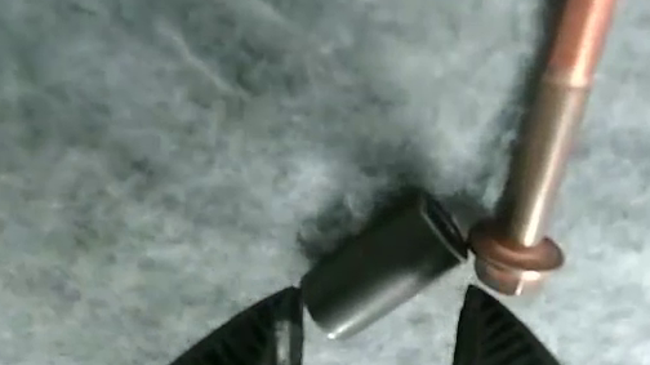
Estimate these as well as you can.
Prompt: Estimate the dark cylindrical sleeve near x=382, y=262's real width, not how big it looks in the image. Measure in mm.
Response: 17 mm

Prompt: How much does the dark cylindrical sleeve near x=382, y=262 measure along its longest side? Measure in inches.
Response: 1.5 in

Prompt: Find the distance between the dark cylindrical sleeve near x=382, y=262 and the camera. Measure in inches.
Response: 4.9 in

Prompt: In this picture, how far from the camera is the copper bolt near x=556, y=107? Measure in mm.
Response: 110 mm

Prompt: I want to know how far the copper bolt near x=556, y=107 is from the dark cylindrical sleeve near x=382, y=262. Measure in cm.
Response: 4.6 cm

